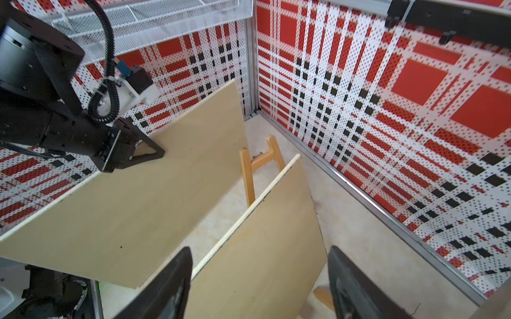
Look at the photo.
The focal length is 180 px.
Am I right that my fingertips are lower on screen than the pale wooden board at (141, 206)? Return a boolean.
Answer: True.
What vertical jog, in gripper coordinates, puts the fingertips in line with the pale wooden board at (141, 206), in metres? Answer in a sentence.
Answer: The TCP, moving up or down in the tool frame to center on the pale wooden board at (141, 206), needs to go 0.160 m down.
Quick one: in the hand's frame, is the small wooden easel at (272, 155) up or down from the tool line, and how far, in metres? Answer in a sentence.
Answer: The up/down offset of the small wooden easel at (272, 155) from the tool axis, in the tool frame, is 0.095 m down.
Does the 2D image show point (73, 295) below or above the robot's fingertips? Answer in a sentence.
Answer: In the 2D image, point (73, 295) is below the robot's fingertips.
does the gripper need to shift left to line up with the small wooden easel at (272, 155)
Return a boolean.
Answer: False
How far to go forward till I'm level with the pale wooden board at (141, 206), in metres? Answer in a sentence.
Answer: The gripper's remaining advance to be level with the pale wooden board at (141, 206) is 0.220 m.
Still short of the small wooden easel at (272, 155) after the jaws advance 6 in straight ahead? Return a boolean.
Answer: True
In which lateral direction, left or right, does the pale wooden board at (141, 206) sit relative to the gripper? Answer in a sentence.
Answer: The pale wooden board at (141, 206) is positioned to the gripper's left.
